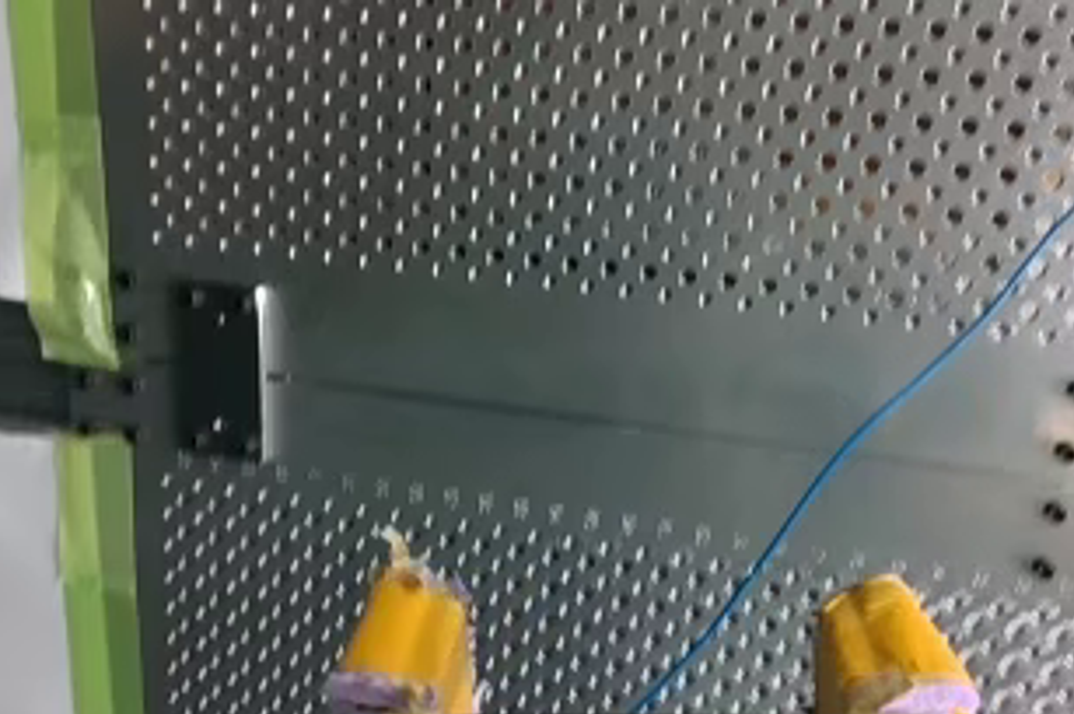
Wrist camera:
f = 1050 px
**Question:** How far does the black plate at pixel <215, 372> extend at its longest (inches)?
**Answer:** roughly 3.8 in

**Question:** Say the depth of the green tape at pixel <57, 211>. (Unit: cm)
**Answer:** roughly 57.5 cm

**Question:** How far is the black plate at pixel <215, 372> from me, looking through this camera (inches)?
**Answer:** roughly 22.8 in

